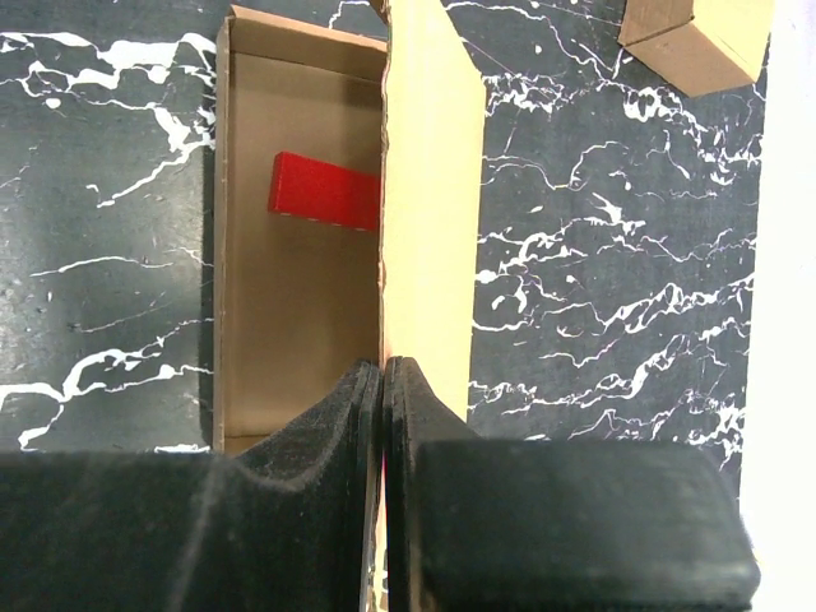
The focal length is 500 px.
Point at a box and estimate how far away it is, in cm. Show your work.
Position in the image: (704, 45)
Opposite edges: (626, 48), (764, 48)
Size in the image = 764 - 626 = 138 px
Physical size ≈ 10.0 cm
Depth = focal length * physical size / size in the image = 500 * 10.0 / 138 = 36.2 cm
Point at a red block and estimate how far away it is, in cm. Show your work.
Position in the image: (315, 190)
Opposite edges: (320, 221), (332, 165)
Size in the image = sqrt((332 - 320)^2 + (221 - 165)^2) = 57 px
Physical size ≈ 2.8 cm
Depth = focal length * physical size / size in the image = 500 * 2.8 / 57 = 24.6 cm
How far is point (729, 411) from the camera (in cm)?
49.5
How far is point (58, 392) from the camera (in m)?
0.216
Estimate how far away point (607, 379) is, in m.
0.396
